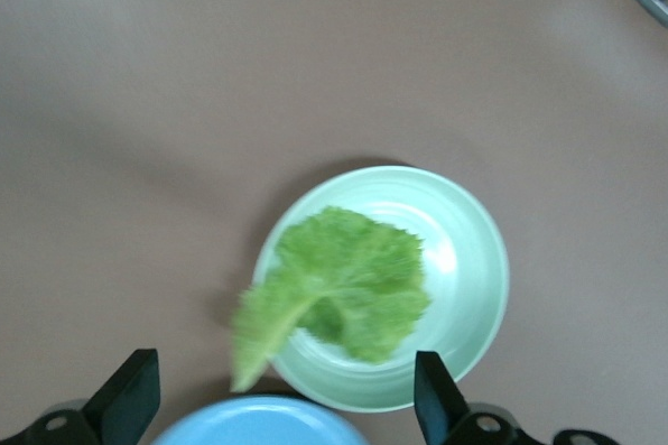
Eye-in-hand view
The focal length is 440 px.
Is the lettuce at [350, 286] within 0.02 meters of the gripper's line of approach? Answer yes or no. Answer: no
As viewed from the wrist camera, by how much is the mint plate at [467, 262] above or below the gripper's line? Answer in a sentence. Answer: Go 0.004 meters up.
Relative to the hand, does the mint plate at [467, 262] fall on the left or right? Answer in a sentence. Answer: Pretty sure it's right.
